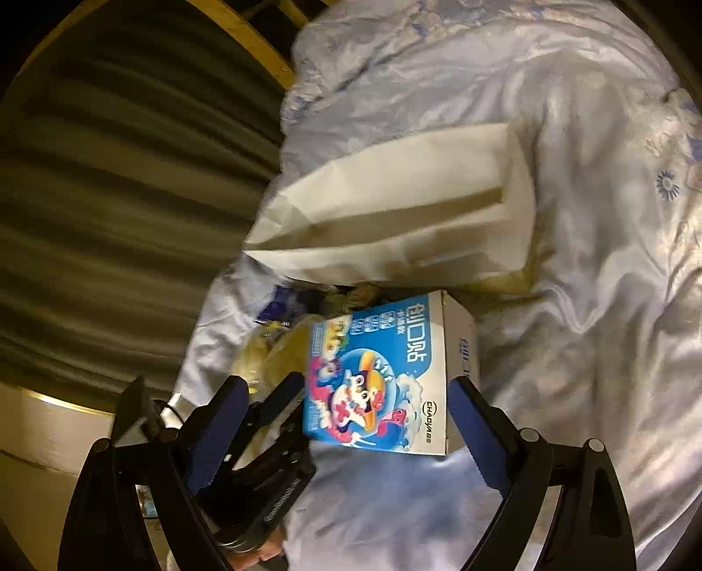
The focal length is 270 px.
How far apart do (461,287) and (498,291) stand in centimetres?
3.4

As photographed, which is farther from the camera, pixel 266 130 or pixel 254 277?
pixel 266 130

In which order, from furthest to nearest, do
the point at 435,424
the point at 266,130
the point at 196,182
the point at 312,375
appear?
the point at 266,130 > the point at 196,182 > the point at 312,375 > the point at 435,424

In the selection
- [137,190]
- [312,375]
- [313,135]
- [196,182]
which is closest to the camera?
[312,375]

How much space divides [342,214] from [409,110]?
0.730ft

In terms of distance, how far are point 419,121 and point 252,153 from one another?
1243mm

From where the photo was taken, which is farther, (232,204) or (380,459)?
(232,204)

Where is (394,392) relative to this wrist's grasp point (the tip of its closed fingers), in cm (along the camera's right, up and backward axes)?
(2.2, -1.1, -0.5)

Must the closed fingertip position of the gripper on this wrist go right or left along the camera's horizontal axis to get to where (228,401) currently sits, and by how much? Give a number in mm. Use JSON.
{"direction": "left", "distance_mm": 45}

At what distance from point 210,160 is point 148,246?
20.66 inches

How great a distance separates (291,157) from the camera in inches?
20.54

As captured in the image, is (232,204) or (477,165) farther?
(232,204)

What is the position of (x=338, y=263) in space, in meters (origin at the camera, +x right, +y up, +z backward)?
(-0.010, 0.034, -0.240)

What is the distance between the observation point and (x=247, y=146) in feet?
4.033

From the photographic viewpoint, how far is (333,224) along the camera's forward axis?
389 mm

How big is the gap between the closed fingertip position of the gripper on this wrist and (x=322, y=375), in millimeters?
51

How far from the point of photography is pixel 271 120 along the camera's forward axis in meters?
1.371

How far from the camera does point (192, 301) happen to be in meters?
1.018

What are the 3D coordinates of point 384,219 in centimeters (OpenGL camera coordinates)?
(4.5, 10.6, -33.8)

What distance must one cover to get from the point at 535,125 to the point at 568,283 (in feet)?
0.659

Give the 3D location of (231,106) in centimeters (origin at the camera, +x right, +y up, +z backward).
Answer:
(-67.4, 110.5, -112.2)

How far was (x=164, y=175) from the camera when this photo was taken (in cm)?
88.2

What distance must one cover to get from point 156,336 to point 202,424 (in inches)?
43.49

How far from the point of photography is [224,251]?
1.136 m

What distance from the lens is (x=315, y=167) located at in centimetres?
45.3

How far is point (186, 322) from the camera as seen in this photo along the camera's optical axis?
0.994 m

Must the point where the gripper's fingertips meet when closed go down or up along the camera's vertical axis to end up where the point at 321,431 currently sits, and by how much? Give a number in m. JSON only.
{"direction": "down", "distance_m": 0.048}
